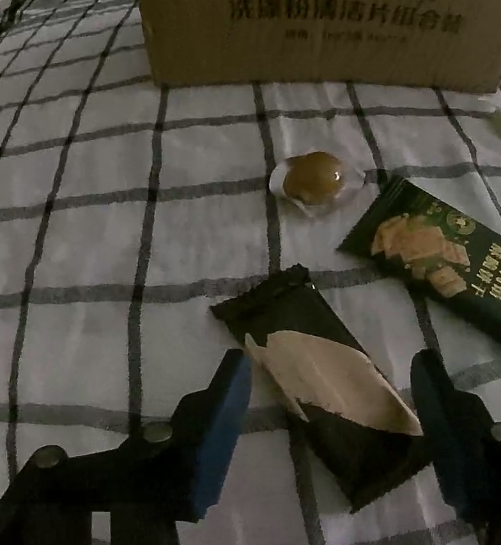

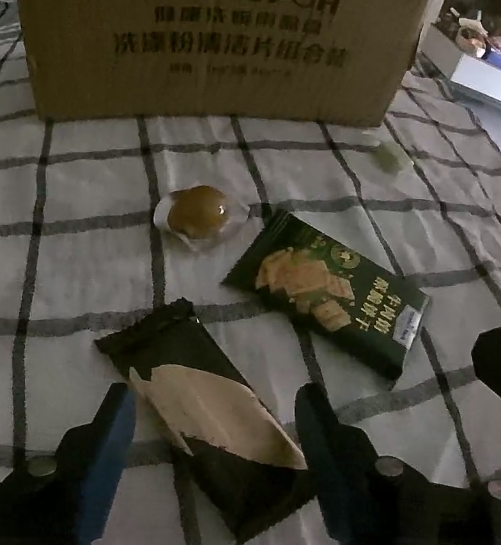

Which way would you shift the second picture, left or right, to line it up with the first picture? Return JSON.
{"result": "right"}

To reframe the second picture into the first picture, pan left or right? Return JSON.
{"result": "left"}

